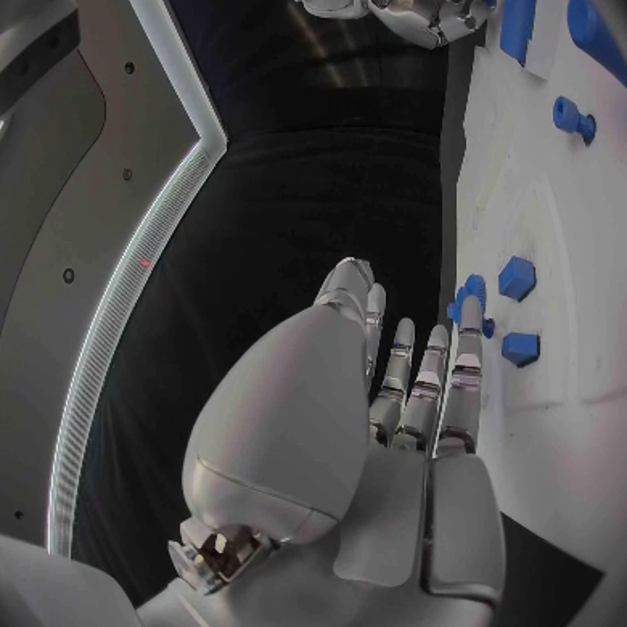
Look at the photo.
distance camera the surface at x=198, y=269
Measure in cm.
92.9 centimeters.
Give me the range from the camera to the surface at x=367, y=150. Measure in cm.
87.9 centimeters.
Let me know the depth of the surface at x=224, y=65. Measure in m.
0.881 meters.
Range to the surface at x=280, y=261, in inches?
31.5 inches.
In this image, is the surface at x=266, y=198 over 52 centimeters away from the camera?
Yes.
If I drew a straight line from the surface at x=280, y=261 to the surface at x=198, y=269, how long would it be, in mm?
431 millimeters.
